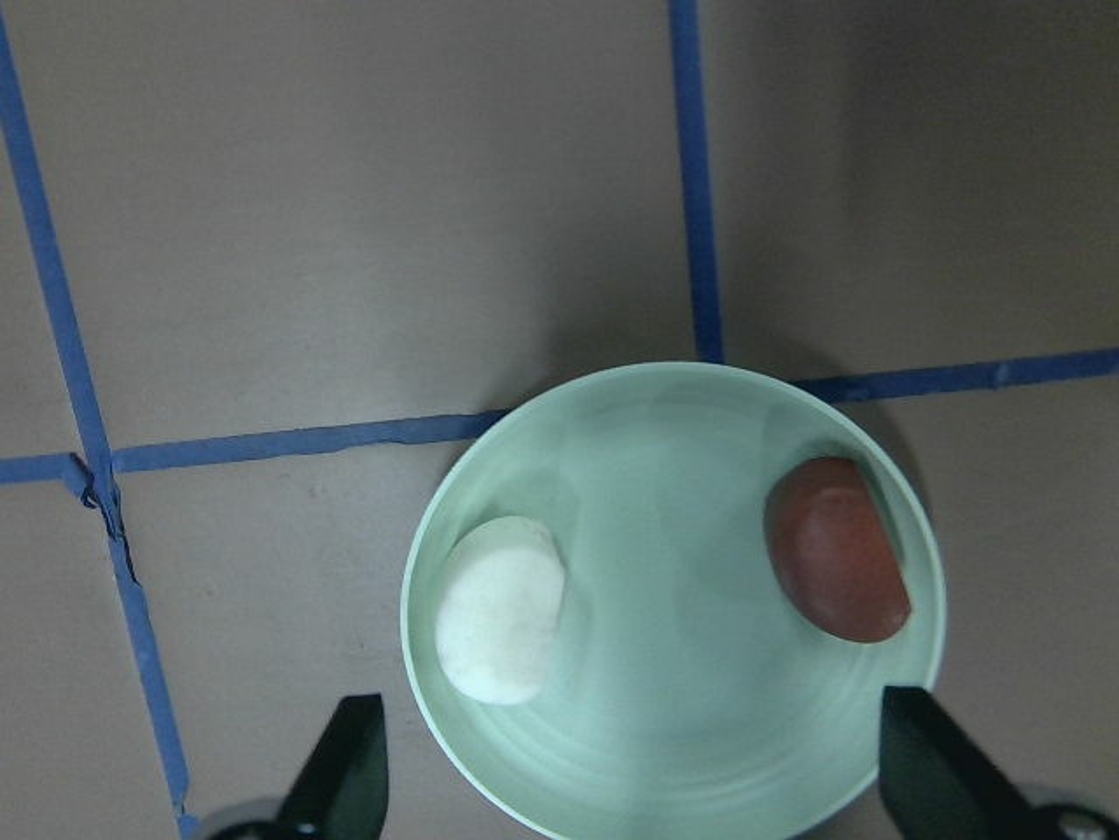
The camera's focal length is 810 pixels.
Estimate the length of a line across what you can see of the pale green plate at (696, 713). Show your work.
Physical span ~ 19.6 cm
Edges: (403, 601), (943, 601)
Span in the image = 943 - 403 = 540 px
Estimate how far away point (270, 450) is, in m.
0.313
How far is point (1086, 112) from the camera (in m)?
0.282
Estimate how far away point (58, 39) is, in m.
0.280
